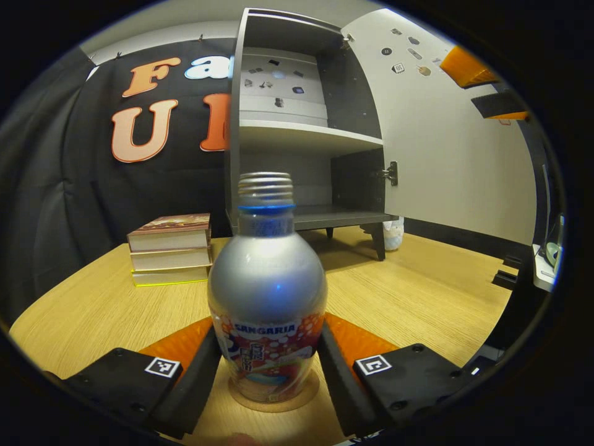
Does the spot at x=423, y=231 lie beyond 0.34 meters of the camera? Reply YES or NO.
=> YES
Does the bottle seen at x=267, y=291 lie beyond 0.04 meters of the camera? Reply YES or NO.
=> YES
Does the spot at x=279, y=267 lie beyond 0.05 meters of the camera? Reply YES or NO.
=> YES
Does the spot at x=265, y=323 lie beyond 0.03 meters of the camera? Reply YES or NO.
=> YES
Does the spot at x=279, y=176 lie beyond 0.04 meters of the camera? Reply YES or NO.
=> YES
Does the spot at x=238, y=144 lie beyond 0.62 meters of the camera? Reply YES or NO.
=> NO
